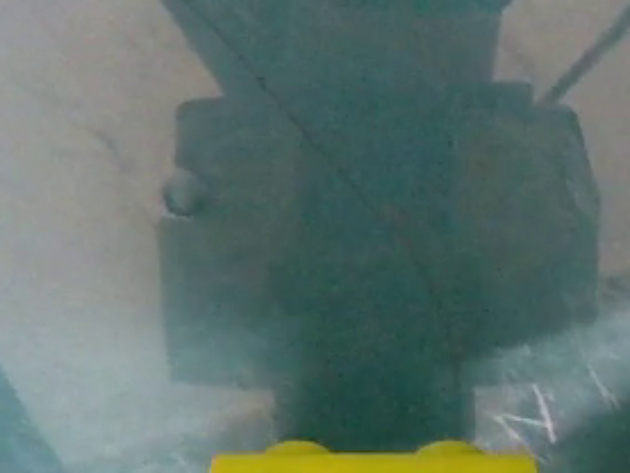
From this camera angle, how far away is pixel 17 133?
0.10 m

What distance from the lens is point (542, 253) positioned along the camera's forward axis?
10.5 cm

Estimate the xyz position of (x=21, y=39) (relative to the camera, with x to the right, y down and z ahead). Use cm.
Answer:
(-3.3, -2.2, 10.0)

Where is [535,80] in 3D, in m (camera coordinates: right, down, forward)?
(0.025, -0.017, 0.098)

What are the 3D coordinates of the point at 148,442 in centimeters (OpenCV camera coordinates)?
(-2.1, 2.7, 11.7)

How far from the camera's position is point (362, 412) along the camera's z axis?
114mm

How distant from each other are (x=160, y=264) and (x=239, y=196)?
1.3cm

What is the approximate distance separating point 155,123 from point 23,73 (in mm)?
16

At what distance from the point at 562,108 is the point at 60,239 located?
61 mm

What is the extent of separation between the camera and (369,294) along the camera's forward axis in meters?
0.11

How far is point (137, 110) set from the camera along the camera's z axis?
10.2 cm

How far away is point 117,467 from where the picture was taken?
11.9 centimetres

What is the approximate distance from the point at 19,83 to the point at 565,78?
0.202ft

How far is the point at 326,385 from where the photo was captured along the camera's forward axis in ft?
0.37

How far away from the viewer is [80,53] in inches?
3.95

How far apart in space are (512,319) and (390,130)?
2.8cm

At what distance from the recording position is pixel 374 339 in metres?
0.11
